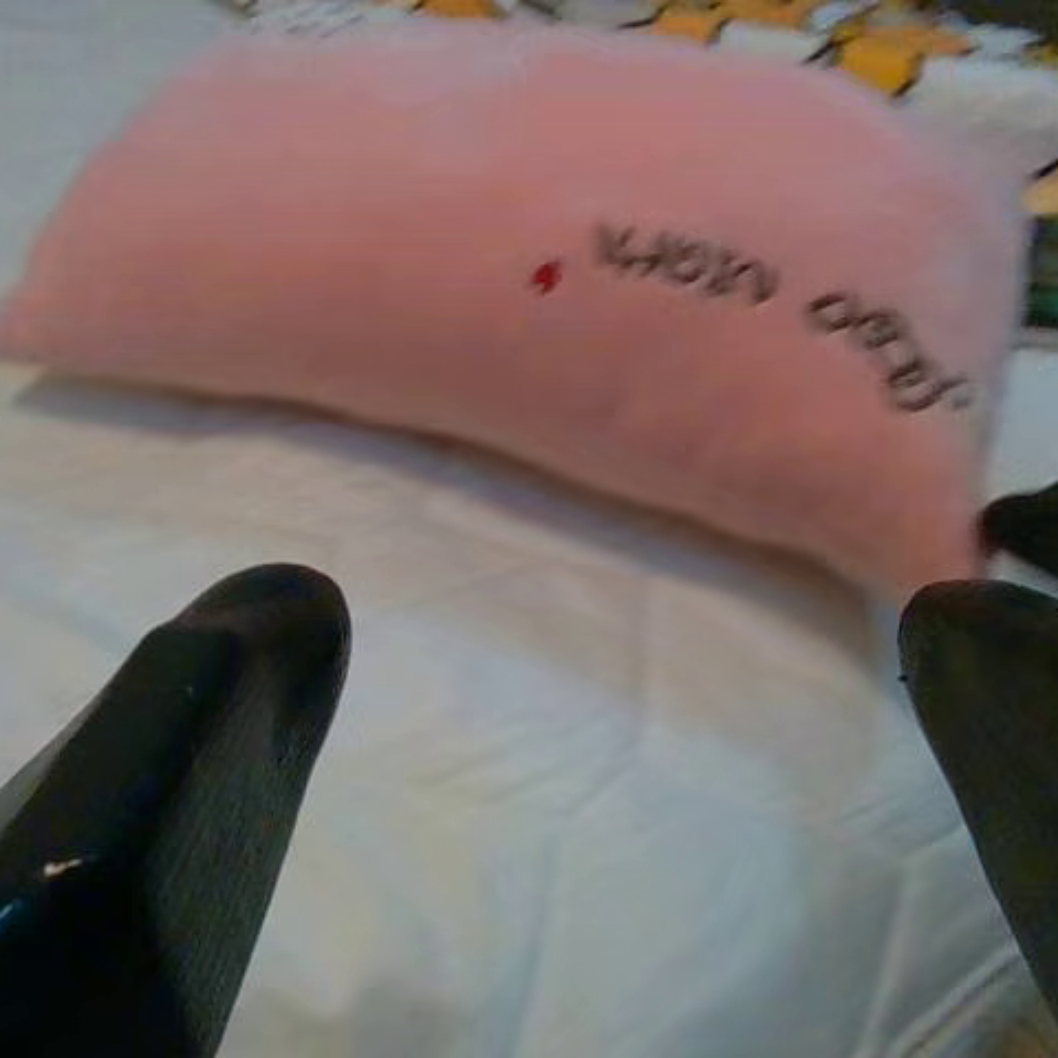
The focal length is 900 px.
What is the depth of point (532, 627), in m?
0.308
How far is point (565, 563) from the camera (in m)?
0.331
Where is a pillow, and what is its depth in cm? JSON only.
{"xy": [668, 274], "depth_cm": 28.1}
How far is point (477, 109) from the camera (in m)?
0.309
